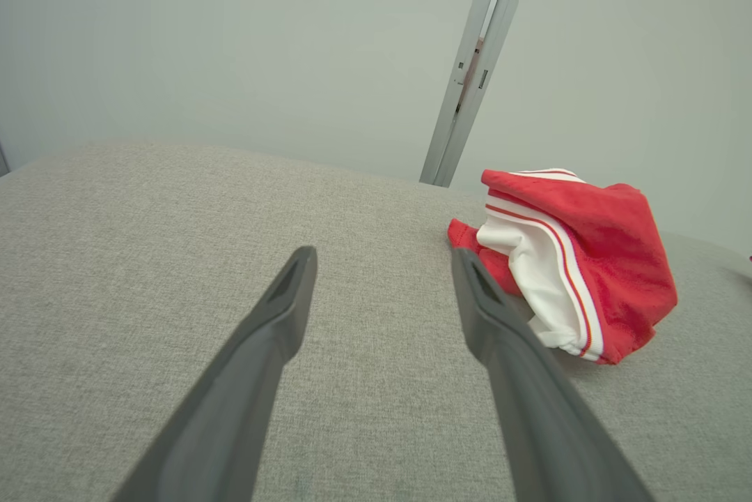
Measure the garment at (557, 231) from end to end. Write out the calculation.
Actual size ~ 15.4 cm
Endpoints: (503, 172), (653, 334)
Apparent size = sqrt((653 - 503)**2 + (334 - 172)**2) = 221 px
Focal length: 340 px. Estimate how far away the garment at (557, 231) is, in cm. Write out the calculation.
Distance from the camera = focal length * actual size / apparent size = 340 * 15.4 / 221 = 23.7 cm
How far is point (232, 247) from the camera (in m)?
0.270
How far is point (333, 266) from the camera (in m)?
0.274
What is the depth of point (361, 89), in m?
0.678
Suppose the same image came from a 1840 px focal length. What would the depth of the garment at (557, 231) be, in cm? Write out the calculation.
Distance from the camera = focal length * actual size / apparent size = 1840 * 15.4 / 221 = 128.2 cm
